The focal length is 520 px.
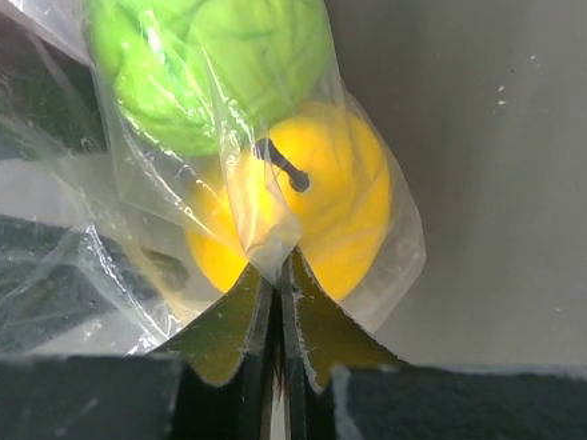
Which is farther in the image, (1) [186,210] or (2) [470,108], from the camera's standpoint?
(2) [470,108]

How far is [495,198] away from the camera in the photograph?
7.69 inches

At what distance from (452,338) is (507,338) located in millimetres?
20

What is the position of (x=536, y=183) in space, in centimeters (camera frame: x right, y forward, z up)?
(8.9, 18.9, 1.3)

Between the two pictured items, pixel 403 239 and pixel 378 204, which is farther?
pixel 403 239

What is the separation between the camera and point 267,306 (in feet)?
0.333

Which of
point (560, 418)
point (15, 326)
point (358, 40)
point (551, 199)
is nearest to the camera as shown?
point (560, 418)

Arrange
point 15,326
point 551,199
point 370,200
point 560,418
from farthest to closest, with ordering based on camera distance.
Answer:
point 551,199 → point 370,200 → point 15,326 → point 560,418

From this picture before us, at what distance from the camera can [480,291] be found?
201mm

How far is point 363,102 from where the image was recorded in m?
0.211

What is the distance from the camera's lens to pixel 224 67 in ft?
0.435

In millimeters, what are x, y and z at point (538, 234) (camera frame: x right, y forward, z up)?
(89, 191, -5)

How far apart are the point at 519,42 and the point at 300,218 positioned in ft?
0.368

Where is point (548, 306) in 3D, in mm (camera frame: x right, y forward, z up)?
(93, 192, -31)

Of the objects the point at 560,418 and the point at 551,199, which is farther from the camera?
the point at 551,199

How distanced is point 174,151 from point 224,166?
1.6 cm

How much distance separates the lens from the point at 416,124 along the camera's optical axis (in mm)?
204

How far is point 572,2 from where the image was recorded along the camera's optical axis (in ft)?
0.586

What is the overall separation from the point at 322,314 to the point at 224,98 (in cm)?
6.6

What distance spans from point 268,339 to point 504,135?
0.466ft

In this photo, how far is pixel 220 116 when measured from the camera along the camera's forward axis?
136mm

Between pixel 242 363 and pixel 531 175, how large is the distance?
154mm

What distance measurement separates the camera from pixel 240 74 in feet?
0.439
